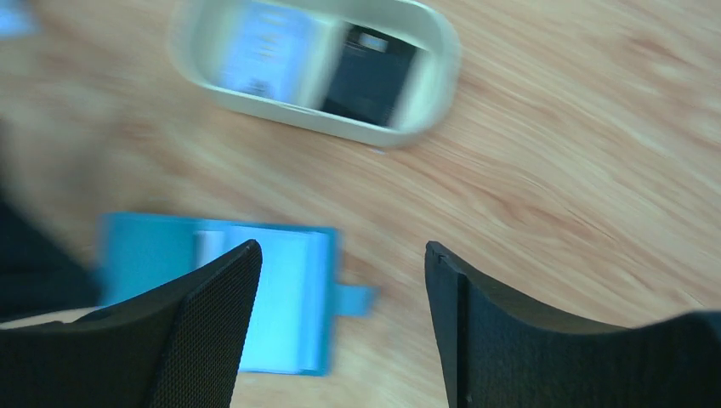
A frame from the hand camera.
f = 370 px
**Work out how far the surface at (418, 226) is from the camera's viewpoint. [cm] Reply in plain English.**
The range from the camera to the surface at (418, 226) is 27.6cm.

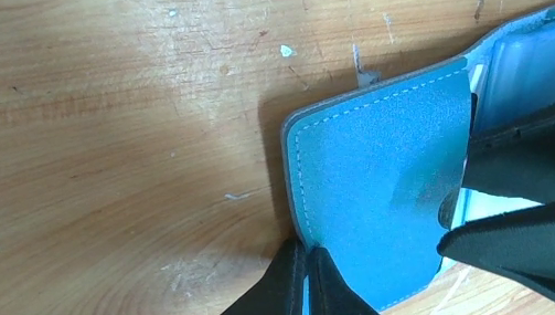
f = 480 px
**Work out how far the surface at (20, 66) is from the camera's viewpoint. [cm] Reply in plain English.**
The range from the camera to the surface at (20, 66) is 9.0cm.

